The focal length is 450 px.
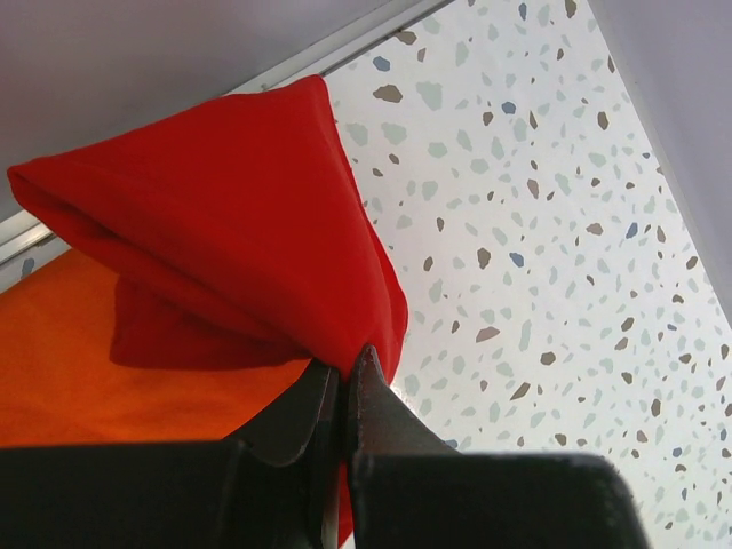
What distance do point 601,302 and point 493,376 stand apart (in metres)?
0.151

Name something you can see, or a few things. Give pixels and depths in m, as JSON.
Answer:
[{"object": "red t-shirt", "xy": [230, 219], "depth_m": 0.163}]

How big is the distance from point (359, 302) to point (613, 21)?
49.1cm

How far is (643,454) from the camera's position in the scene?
51.2 cm

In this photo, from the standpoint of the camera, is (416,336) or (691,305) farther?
(691,305)

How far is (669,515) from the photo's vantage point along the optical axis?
53.3 cm

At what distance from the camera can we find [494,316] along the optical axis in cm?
43.3

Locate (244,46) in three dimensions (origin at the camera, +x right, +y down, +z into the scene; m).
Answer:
(-0.099, -0.178, 0.340)

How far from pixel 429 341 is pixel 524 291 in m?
0.113

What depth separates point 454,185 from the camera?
41.0 cm

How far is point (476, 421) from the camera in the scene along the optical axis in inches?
17.06

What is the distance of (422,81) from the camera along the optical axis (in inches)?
15.51

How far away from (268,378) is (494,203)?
261 millimetres

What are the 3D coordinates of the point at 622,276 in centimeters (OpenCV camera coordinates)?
(27.3, -0.2, 48.5)

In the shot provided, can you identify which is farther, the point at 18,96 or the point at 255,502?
the point at 18,96

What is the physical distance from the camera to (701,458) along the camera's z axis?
0.546 m

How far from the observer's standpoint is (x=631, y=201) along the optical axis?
48.4cm

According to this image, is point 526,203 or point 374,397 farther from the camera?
point 526,203
